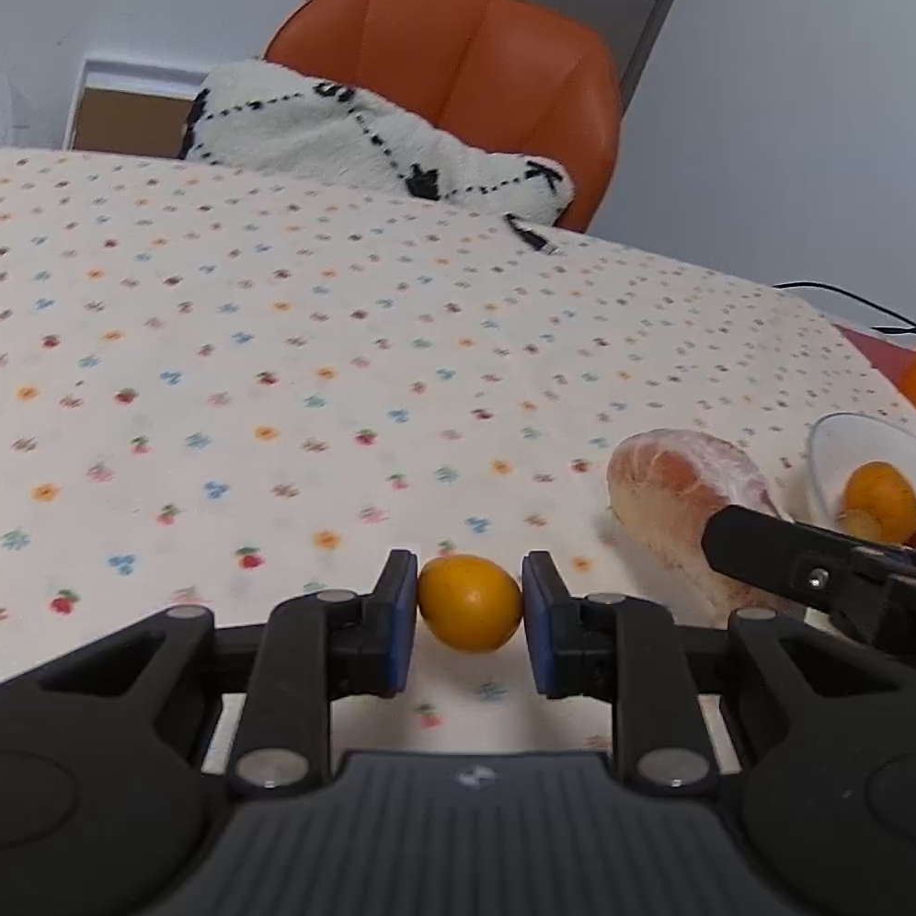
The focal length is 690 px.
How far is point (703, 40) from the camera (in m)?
1.432
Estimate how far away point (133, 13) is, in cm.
121.3
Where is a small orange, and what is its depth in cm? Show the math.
Location: (467, 594)
Edges: (469, 555), (469, 652)
Apparent size = 652 − 555 = 97 px
Actual size ≈ 2.1 cm
Distance from the camera = focal length × actual size / apparent size = 690 × 2.1 / 97 = 14.9 cm
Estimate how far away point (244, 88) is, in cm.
71.1
